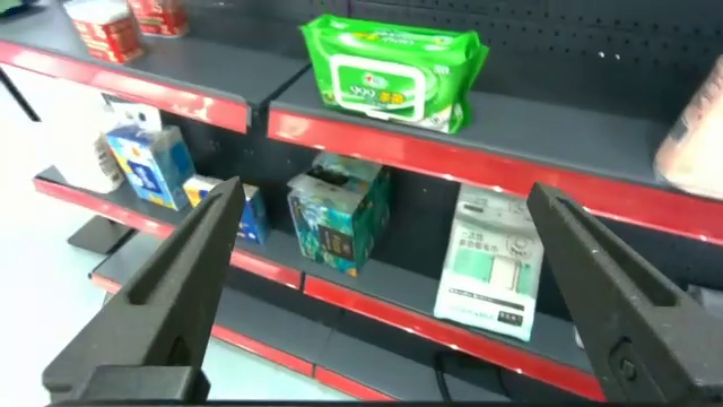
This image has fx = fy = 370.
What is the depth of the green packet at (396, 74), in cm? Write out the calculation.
Real span ≈ 17.7 cm
Edge pixels: (313, 65), (471, 83)
Apparent span = sqrt((471 - 313)^2 + (83 - 65)^2) = 159 px
Distance = focal length * real span / apparent span = 370 * 17.7 / 159 = 41.2 cm
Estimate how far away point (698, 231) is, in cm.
36.9
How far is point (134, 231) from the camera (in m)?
1.249
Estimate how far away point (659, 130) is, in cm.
45.0
